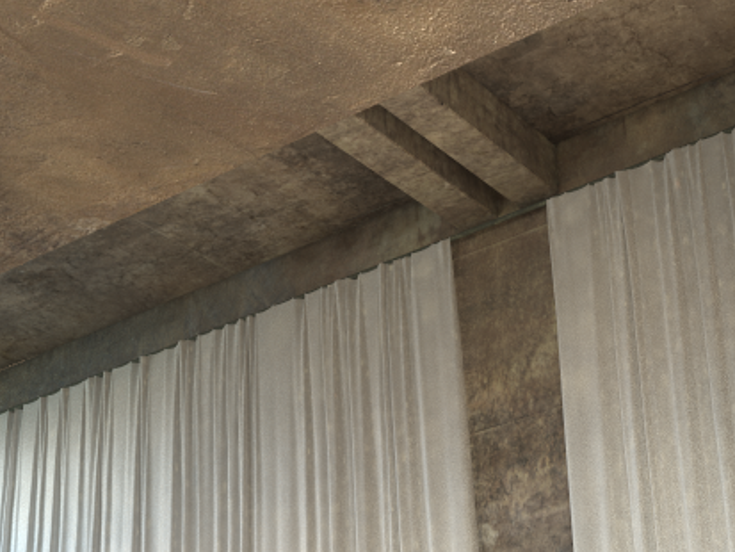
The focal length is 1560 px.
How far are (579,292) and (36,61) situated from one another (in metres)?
9.85

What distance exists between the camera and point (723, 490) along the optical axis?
1213 cm

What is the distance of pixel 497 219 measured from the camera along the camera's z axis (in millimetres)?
14799

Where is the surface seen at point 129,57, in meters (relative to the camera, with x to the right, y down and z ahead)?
(-0.63, -0.58, 4.38)

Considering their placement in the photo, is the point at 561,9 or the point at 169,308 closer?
the point at 561,9

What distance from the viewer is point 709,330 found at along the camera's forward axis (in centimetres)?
1278

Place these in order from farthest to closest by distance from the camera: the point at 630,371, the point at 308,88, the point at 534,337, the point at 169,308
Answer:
the point at 169,308, the point at 534,337, the point at 630,371, the point at 308,88

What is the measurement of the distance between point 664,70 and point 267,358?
498 centimetres

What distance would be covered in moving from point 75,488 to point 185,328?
2.09m

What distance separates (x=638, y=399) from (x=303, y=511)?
366 cm

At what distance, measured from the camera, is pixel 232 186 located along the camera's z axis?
1544cm

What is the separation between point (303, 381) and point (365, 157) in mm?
2640

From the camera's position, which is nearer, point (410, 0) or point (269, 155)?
point (410, 0)

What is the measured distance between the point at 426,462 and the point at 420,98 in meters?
3.29

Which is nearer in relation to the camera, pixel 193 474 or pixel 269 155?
pixel 269 155

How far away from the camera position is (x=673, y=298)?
13.1 meters

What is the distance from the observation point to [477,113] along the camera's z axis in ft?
45.2

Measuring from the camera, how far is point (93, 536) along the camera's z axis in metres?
16.6

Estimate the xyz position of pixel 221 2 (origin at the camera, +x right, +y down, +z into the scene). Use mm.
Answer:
(-369, -699, 4180)

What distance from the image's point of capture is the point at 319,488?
1490 cm

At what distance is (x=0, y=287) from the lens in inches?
676

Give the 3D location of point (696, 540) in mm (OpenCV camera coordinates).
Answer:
(2606, 2092, 12109)

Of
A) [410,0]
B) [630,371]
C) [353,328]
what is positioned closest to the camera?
[410,0]
